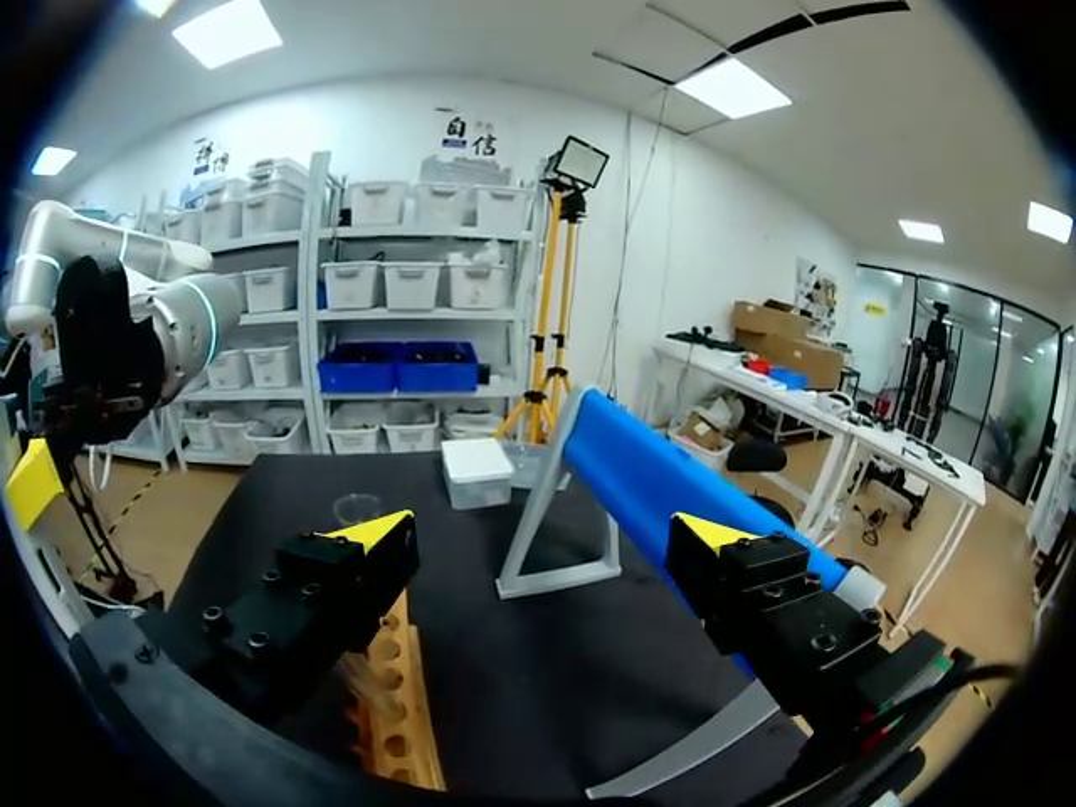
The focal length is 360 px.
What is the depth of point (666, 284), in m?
2.67
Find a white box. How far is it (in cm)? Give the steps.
Position in the image: (476, 466)
Edge pixels: (444, 474), (511, 474)
Apparent size = 511 − 444 = 67 px
Real size ≈ 10.7 cm
Distance = focal length × real size / apparent size = 360 × 10.7 / 67 = 57.5 cm
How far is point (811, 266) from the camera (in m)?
3.21
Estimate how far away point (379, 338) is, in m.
2.12
